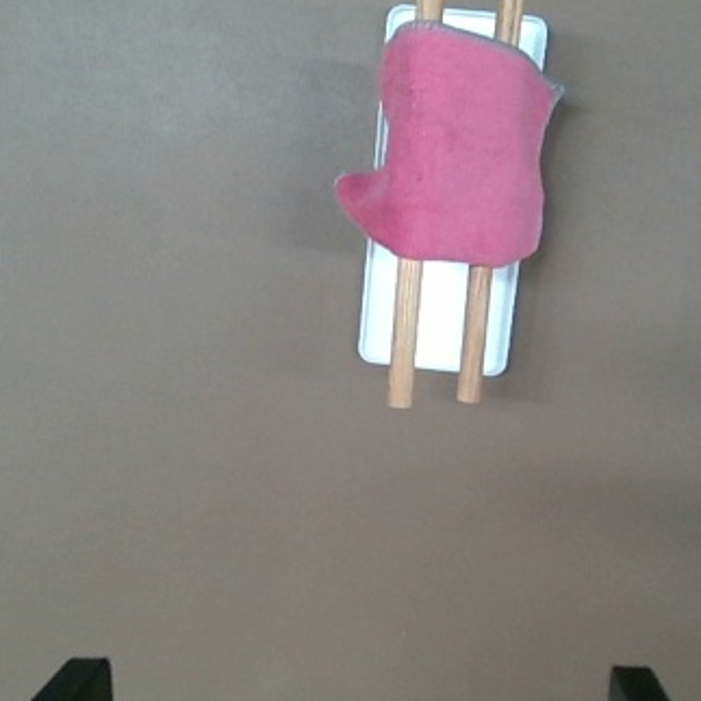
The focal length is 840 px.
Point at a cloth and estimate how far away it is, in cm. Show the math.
Location: (454, 192)
Edges: (424, 259), (487, 38)
Size in the image = sqrt((487 - 424)^2 + (259 - 38)^2) = 230 px
True size ≈ 12.1 cm
Distance from the camera = focal length * true size / size in the image = 840 * 12.1 / 230 = 44.2 cm
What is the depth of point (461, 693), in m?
0.661
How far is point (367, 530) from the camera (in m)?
0.638
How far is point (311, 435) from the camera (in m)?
0.625
